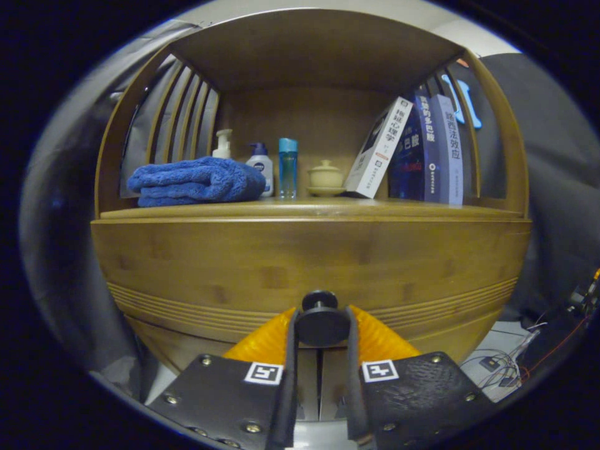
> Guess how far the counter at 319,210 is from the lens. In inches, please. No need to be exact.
6
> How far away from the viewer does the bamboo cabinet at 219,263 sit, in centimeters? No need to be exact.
15
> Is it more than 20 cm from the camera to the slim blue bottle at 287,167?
Yes
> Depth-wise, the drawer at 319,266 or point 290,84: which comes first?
drawer at 319,266
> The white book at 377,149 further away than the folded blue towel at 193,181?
Yes
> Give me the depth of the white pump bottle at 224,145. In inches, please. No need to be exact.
16
